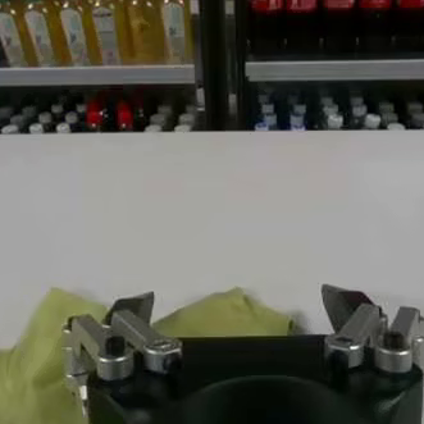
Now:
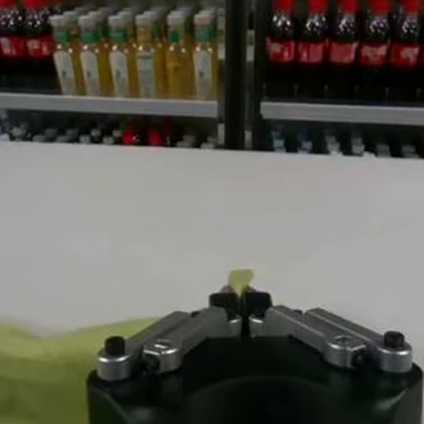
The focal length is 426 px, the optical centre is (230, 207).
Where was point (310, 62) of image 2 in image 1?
[302, 9]
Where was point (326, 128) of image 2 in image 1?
[321, 88]
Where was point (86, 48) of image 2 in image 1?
[31, 7]
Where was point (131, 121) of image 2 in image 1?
[97, 92]
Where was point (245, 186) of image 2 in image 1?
[237, 184]
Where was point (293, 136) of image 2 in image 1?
[285, 99]
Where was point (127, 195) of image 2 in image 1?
[70, 209]
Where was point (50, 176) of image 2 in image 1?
out of view
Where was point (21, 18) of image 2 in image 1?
out of view
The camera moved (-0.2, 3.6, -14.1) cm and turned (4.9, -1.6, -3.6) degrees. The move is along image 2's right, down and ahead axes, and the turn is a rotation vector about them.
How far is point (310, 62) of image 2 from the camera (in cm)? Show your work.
In image 1: (302, 9)
Lens distortion: small
Corrected for the turn = (302, 9) rotated by (-4.9, 1.6, 3.6) degrees = (322, 56)
Parallax in x = 322 - 310 = 12 px
Pixels from centre = 322 - 230 = 92 px
Depth = (focal length * move right - pixels from centre * move ahead) / parallax = (426 * (-0.2) - 92 * (-14.1)) / 12 = (-85.2 - (-1297.2)) / 12 = 1212 / 12 = 101.0 cm
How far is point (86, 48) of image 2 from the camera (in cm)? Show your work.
In image 1: (31, 7)
Lens distortion: small
Corrected for the turn = (31, 7) rotated by (-4.9, 1.6, 3.6) degrees = (63, 41)
Parallax in x = 63 - 86 = -23 px
Pixels from centre = 63 - 230 = -167 px
Depth = (focal length * move right - pixels from centre * move ahead) / parallax = (426 * (-0.2) - (-167) * (-14.1)) / (-23) = (-85.2 - 2354.7) / (-23) = -2439.9 / (-23) = 106.1 cm
